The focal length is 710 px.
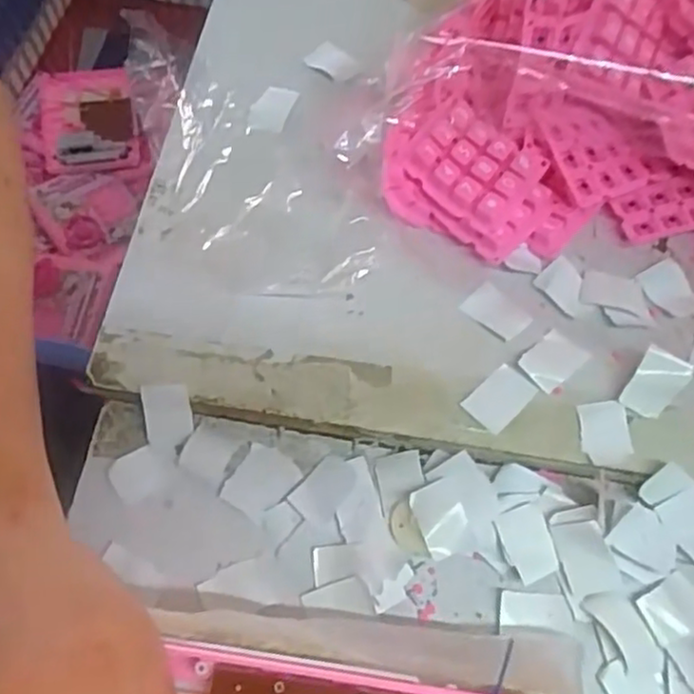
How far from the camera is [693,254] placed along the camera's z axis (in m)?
0.345

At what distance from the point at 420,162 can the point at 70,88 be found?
2.953 ft

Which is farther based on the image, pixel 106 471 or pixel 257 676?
pixel 106 471

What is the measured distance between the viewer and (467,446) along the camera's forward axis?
0.996 ft

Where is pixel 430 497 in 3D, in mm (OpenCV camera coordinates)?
(35, 63, 297)

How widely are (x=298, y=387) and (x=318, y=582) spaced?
0.271ft

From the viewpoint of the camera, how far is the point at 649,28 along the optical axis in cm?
32.7

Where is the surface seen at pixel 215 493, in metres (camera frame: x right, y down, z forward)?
(-0.057, 0.064, 0.307)

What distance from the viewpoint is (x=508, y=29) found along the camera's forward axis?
32.7 cm

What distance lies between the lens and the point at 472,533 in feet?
0.974

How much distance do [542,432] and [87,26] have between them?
4.124ft

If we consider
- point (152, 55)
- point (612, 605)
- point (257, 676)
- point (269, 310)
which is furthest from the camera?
point (152, 55)

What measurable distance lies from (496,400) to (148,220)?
0.616 ft

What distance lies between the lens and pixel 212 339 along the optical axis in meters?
0.321

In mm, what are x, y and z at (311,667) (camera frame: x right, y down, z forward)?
(-12, 110, 243)

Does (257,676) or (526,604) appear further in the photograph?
(526,604)

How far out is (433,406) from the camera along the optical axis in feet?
1.015

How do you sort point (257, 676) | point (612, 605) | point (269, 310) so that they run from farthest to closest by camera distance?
point (269, 310) > point (612, 605) > point (257, 676)

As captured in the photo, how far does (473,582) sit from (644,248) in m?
0.179

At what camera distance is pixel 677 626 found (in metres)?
0.283

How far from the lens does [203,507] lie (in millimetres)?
305

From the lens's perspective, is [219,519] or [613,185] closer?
[219,519]

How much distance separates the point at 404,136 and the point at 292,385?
12.9 cm
